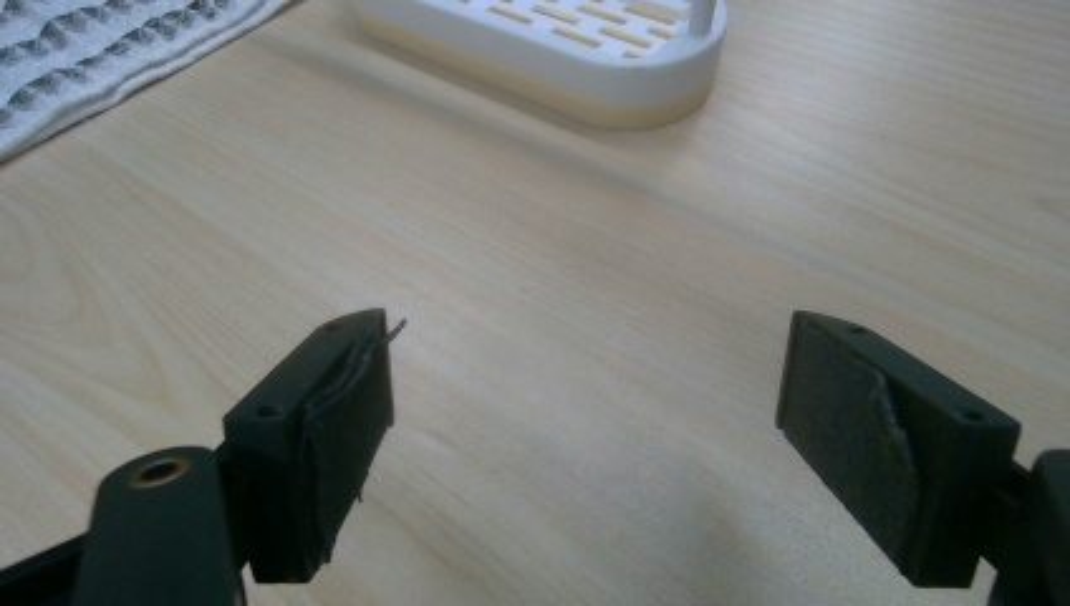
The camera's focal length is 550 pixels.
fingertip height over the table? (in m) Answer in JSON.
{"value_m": 0.033}
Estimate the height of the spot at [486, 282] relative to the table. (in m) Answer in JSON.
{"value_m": 0.000}
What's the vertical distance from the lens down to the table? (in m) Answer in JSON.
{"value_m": 0.132}
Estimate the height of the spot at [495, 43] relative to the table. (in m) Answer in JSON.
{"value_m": 0.016}
